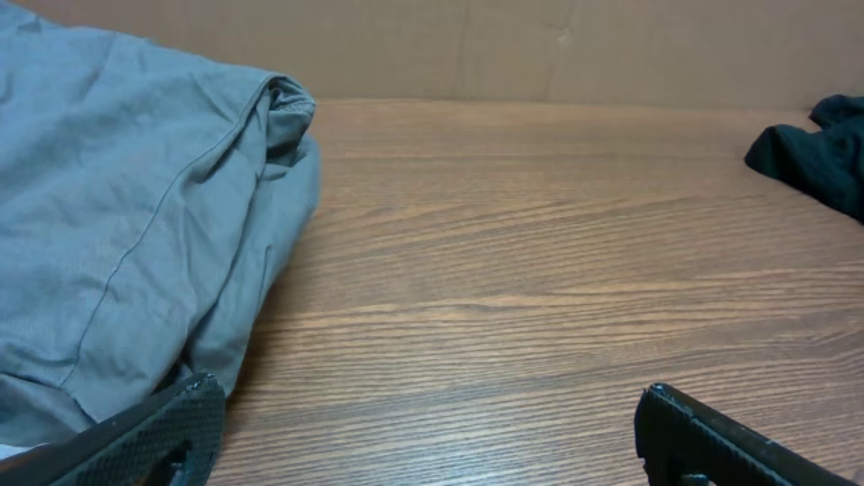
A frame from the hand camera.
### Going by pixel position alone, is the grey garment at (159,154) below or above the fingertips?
above

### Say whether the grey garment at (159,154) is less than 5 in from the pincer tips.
no

